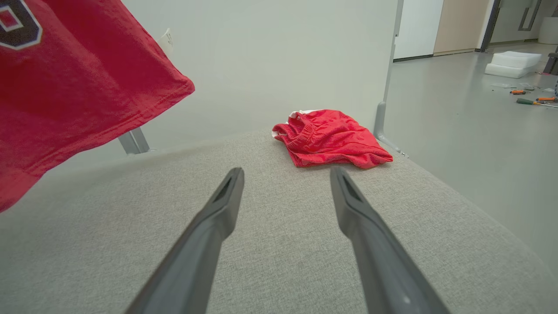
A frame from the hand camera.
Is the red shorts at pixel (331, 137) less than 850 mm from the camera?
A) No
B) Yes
B)
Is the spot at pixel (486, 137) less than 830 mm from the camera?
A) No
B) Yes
A)
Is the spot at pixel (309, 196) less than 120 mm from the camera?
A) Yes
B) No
B)
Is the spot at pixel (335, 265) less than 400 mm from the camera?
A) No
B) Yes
B)
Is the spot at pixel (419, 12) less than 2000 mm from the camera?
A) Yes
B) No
B)
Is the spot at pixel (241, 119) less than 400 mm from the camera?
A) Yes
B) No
B)
